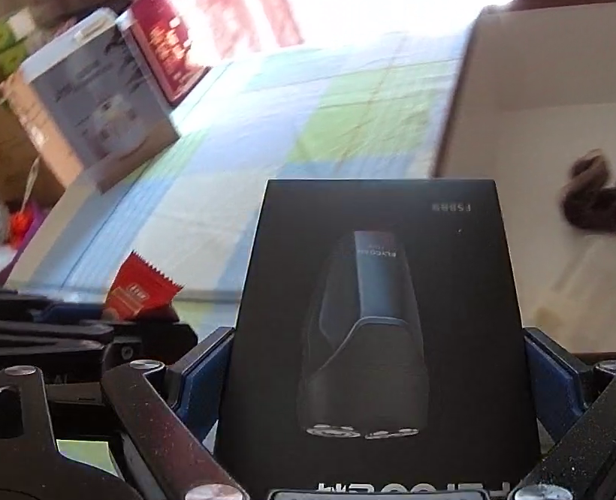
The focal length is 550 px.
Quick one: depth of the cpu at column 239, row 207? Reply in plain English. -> I can't see the cpu here.
black shaver box visible? (yes/no) -> Yes.
